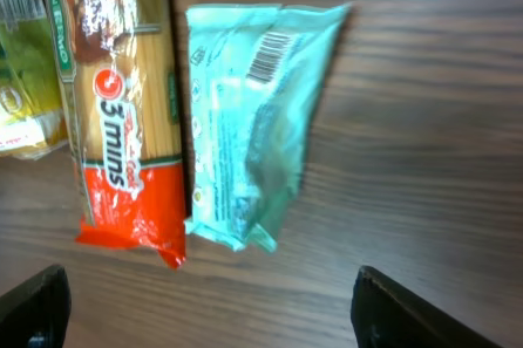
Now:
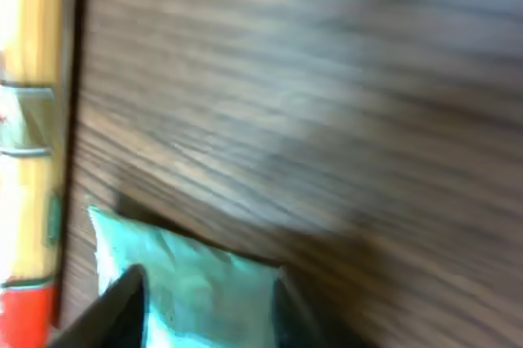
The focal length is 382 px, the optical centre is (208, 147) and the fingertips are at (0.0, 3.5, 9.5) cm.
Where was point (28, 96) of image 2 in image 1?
out of view
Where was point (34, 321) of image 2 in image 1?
[170, 197]
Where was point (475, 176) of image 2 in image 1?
out of view
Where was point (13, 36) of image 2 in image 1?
out of view
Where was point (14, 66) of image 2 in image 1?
out of view
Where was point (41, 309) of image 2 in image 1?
[174, 186]
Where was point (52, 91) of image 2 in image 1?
out of view
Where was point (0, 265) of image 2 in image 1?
[138, 141]
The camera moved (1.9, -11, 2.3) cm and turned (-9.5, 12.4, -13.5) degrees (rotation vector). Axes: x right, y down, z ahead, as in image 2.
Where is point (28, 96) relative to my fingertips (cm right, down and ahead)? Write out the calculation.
In image 1: out of view, so can't triangulate
Estimated depth ≈ 15.1 cm
Right of the camera = (x - centre x) × depth / focal length = (28 - 208) × 15.1 / 382 = -7.1 cm
Down from the camera = (y - centre y) × depth / focal length = (96 - 147) × 15.1 / 382 = -2.0 cm
From the fingertips = (right, down, depth) - fingertips = (-7.1, -2.0, 15.1) - (0.0, 3.5, 9.5) = (-7.1, -5.5, 5.6) cm
Is that point where the fingertips would close? no
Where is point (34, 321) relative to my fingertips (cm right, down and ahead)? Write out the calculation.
In image 1: (170, 197)
Lens distortion: small
With the camera's turn undone = (170, 197) rotated by (9.5, -12.4, 13.5) degrees = (81, 114)
Disparity in y = 114 - 321 = -207 px
Pixels from centre = 114 - 147 = -33 px
Depth = (focal length × move down - pixels from centre × move ahead) / disparity = (382 × (-11) - (-33) × 2.3) / (-207) = (-4202 - (-75.9)) / (-207) = -4126.1 / (-207) = 19.9 cm
Right of the camera ≈ -9.2 cm
Down from the camera ≈ 9.2 cm
From the fingertips = (right, down, depth) - fingertips = (-9.2, 9.2, 19.9) - (0.0, 3.5, 9.5) = (-9.2, 5.7, 10.4) cm
Is that point where the fingertips would close? no
